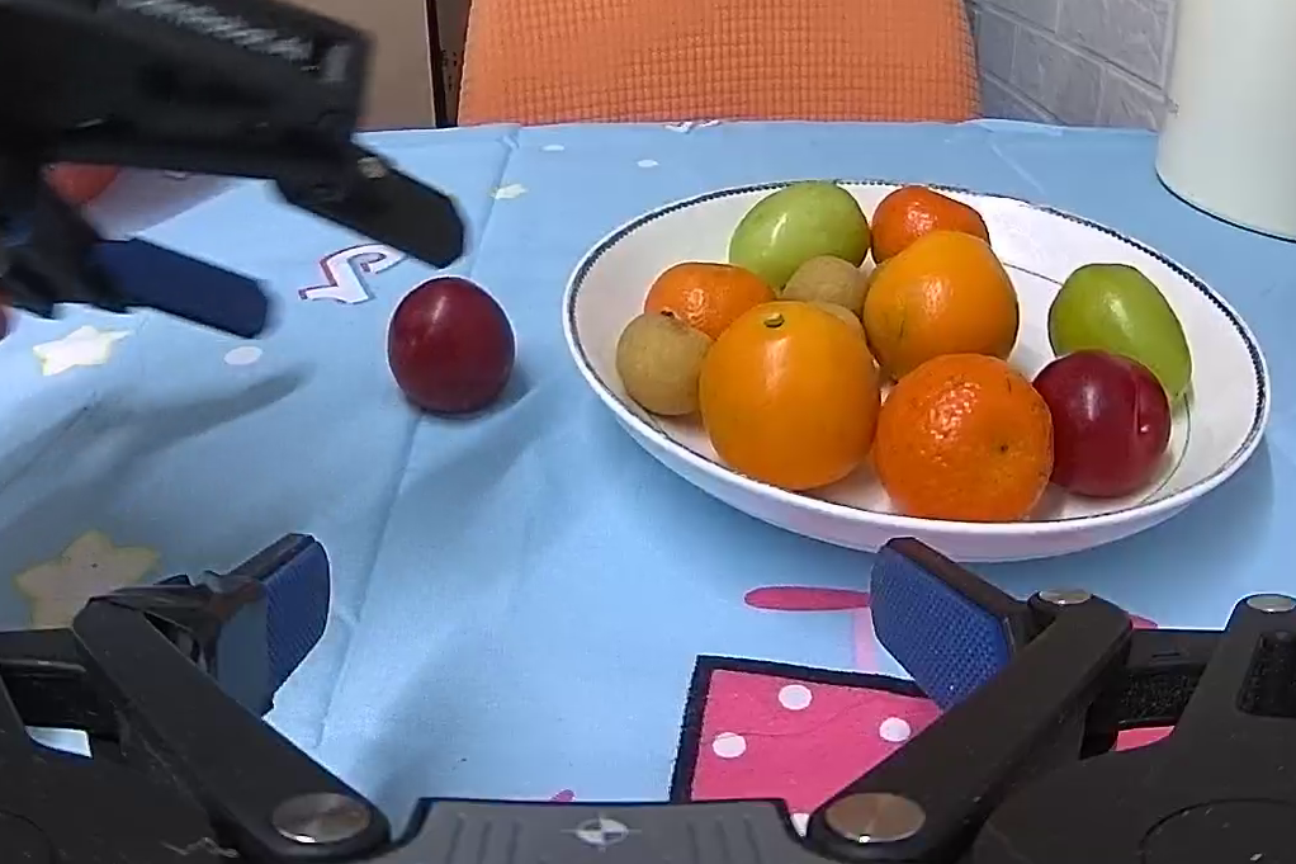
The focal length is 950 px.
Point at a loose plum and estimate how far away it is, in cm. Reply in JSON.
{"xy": [453, 345], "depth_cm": 25.6}
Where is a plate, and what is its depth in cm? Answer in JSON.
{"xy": [602, 301], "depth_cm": 27.1}
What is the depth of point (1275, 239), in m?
0.372
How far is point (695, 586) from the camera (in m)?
0.204
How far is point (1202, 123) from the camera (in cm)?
38.8
